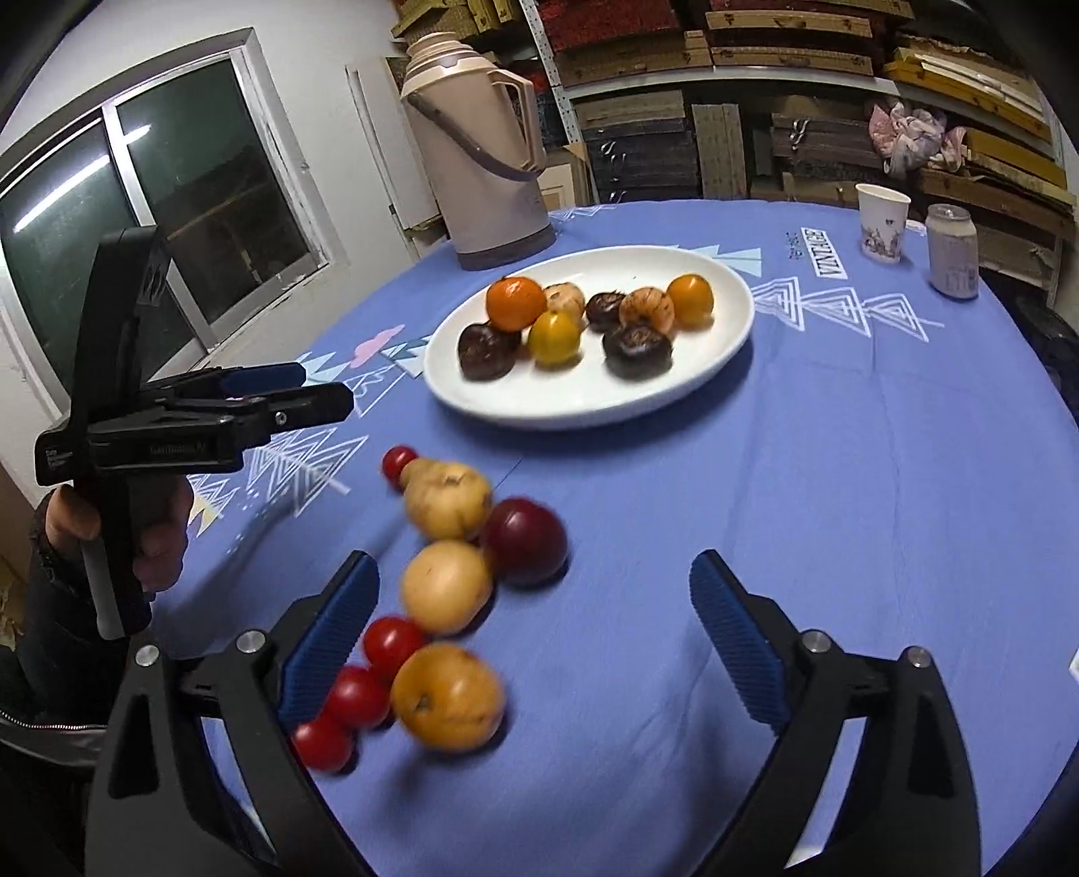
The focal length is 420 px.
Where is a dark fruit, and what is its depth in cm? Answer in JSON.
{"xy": [526, 546], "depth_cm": 17.1}
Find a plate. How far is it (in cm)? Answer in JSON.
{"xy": [590, 269], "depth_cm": 39.0}
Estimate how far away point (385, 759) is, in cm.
13.5
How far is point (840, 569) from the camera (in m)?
0.141
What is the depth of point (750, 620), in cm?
7.7
